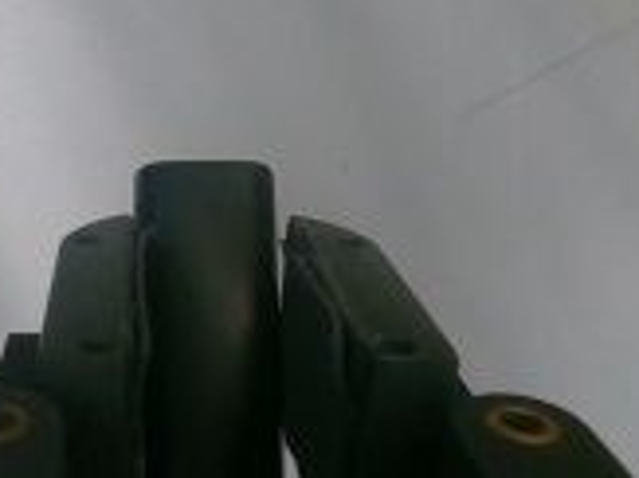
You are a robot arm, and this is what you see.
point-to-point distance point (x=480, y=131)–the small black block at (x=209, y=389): 13.4 cm
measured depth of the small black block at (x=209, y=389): 9.2 cm
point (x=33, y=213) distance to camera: 18.7 cm
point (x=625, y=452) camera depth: 20.1 cm
